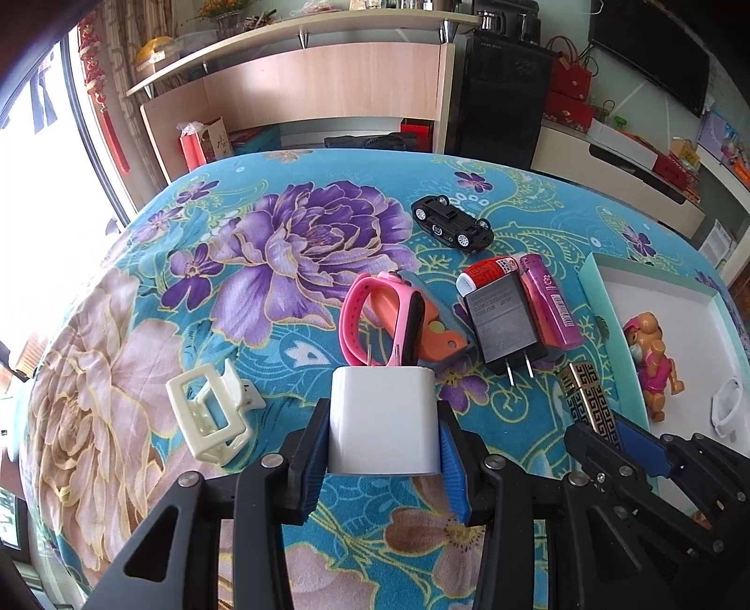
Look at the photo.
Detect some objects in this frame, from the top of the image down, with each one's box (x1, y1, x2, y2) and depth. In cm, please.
black toy car: [412, 195, 494, 252], 21.8 cm
pink lighter: [519, 254, 585, 350], 17.0 cm
red cylindrical tube: [456, 256, 518, 297], 19.5 cm
black power adapter: [464, 272, 548, 385], 15.8 cm
pink wristband: [339, 272, 425, 366], 14.8 cm

